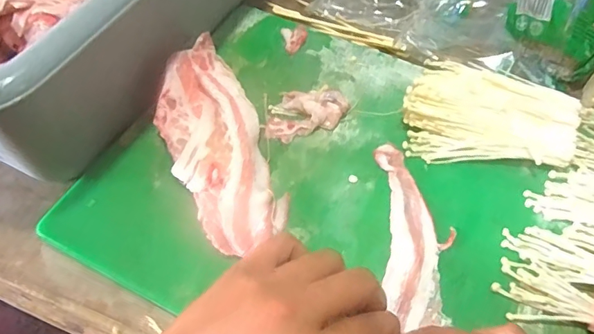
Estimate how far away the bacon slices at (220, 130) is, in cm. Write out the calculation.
Edge pixels: (172, 55), (270, 237)
True size ≈ 16.4 cm
Size in the image = √((270 - 172)² + (237 - 55)²) = 207 px
Focal length ≈ 480 px
Depth = focal length × true size / size in the image = 480 × 16.4 / 207 = 38.0 cm
